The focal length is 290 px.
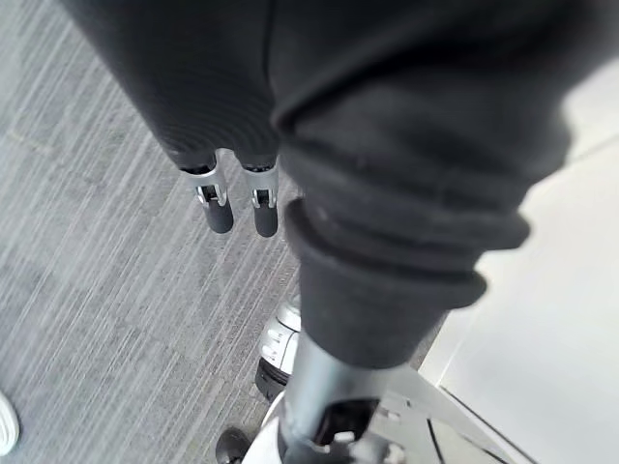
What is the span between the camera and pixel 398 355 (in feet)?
0.345

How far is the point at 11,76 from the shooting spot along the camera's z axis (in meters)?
0.587

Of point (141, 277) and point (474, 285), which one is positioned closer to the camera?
point (474, 285)

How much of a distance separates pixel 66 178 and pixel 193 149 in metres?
0.671

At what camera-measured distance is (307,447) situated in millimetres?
122

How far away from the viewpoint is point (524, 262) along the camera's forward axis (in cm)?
43.4

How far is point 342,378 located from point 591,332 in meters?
0.309

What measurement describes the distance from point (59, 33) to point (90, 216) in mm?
391

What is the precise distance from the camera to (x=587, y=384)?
10.24 inches

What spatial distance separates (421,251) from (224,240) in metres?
0.533

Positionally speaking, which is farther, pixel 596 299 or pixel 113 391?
pixel 113 391

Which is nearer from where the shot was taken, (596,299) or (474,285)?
(474,285)

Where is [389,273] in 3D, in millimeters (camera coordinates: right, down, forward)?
(19, 9, 80)

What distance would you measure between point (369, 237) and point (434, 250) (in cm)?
1.6

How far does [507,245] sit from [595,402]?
11.13 inches

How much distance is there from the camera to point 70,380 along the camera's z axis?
0.550 meters

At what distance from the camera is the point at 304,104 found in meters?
0.063

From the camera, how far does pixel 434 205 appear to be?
0.209 feet

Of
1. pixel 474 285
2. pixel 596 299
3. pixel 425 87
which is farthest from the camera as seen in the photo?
pixel 596 299

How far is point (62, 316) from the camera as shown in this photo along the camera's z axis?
55.7cm

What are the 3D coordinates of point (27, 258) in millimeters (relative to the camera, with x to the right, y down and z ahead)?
(-565, 35, 565)

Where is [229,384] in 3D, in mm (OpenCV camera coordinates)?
(-165, 267, 546)

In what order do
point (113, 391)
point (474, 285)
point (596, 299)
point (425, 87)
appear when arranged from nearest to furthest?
1. point (425, 87)
2. point (474, 285)
3. point (596, 299)
4. point (113, 391)
